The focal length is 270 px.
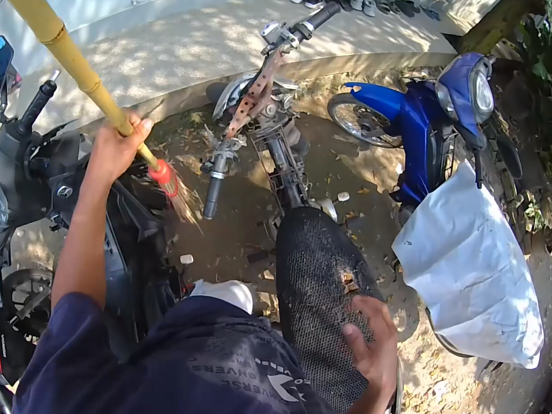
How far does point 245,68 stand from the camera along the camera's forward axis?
4.379 ft

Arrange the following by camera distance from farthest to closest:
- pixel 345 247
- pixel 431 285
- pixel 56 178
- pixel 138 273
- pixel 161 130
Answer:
pixel 161 130 → pixel 431 285 → pixel 138 273 → pixel 345 247 → pixel 56 178

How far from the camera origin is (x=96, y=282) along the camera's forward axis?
0.980ft

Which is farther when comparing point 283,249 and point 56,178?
point 283,249

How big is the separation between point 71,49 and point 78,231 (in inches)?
9.37

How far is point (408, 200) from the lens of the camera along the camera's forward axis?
1252mm

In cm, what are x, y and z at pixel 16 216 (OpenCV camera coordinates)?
(-60.3, 2.6, 40.7)

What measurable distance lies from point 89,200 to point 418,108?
123.9 cm

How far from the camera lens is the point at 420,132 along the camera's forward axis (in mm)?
1027

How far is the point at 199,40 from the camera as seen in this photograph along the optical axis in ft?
4.364

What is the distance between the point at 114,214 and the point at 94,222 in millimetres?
553

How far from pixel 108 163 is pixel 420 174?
4.013ft

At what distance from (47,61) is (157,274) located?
1.737m

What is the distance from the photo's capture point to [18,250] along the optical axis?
1059 mm

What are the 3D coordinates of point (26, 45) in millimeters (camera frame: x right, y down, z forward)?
(-1609, -1135, 942)

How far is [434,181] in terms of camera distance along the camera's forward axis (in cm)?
109.2

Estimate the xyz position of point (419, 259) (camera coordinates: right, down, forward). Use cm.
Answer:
(67.6, 23.6, 109.5)

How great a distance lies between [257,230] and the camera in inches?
55.95

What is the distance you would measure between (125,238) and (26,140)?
0.532 meters

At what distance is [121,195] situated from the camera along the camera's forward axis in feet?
2.540

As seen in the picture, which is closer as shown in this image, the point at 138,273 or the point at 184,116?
the point at 138,273

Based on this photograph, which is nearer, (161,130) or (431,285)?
(431,285)

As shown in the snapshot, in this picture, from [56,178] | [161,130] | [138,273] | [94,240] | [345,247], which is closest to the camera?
[94,240]
